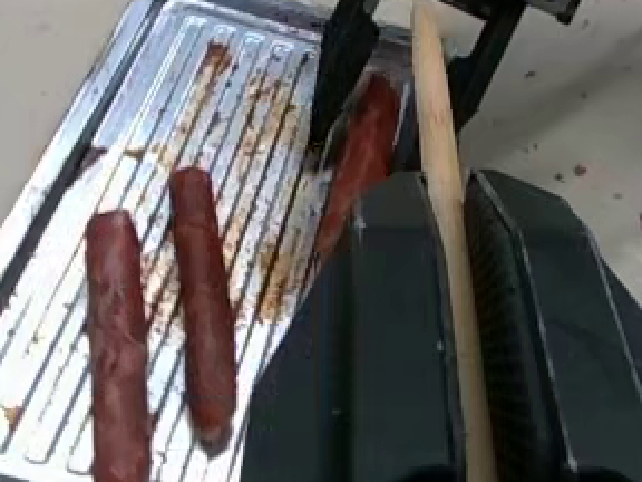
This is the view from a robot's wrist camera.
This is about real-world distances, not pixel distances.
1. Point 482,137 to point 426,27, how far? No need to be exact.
7 inches
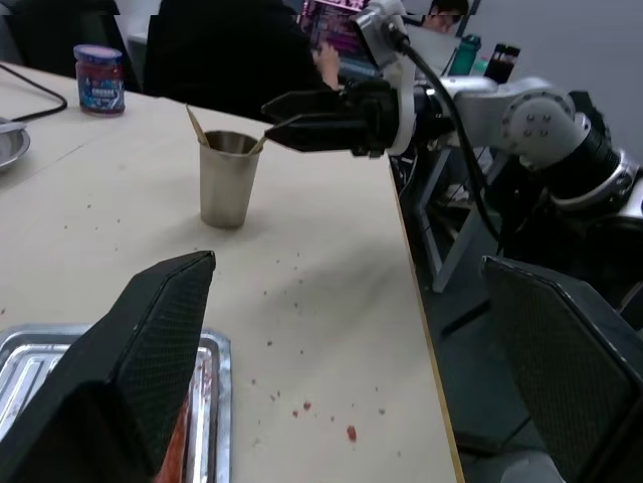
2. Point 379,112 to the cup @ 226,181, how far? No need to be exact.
6 inches
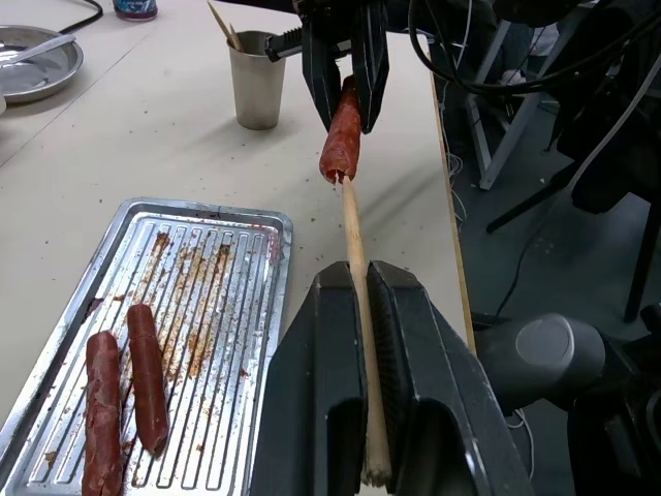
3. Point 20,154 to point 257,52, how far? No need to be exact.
10 inches
